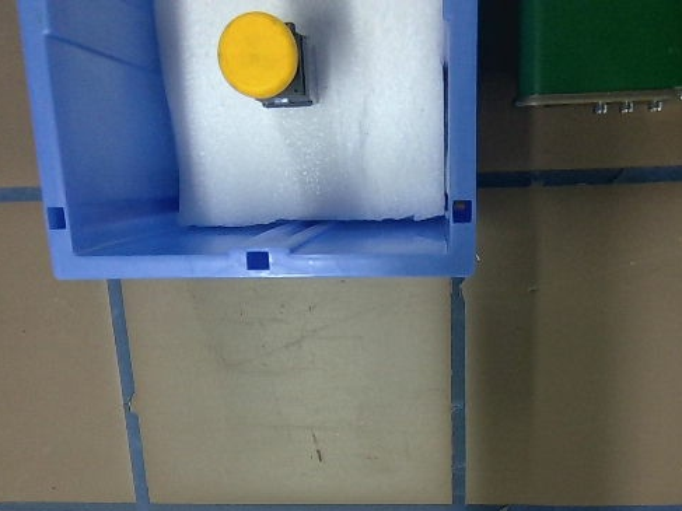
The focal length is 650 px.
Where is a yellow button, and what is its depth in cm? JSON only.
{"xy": [256, 49], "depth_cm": 30.8}
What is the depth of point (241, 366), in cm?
46.1
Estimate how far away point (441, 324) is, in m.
0.445
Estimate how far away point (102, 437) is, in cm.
48.1
